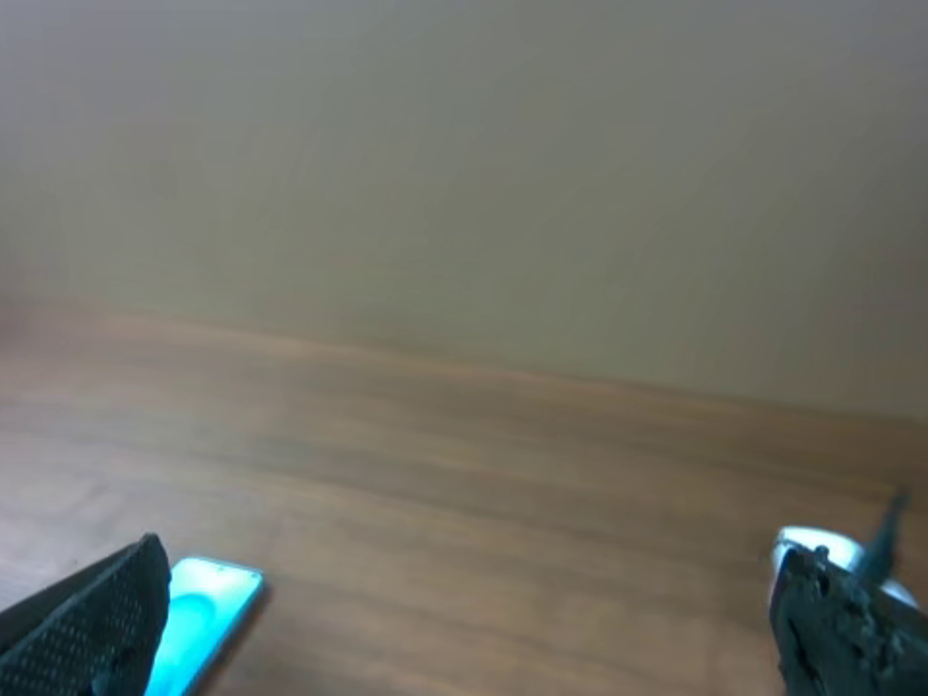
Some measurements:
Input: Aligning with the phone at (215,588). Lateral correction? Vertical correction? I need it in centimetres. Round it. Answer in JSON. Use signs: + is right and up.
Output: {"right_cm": -17, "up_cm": -25}
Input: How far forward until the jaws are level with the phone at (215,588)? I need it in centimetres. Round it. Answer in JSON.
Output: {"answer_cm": 24}
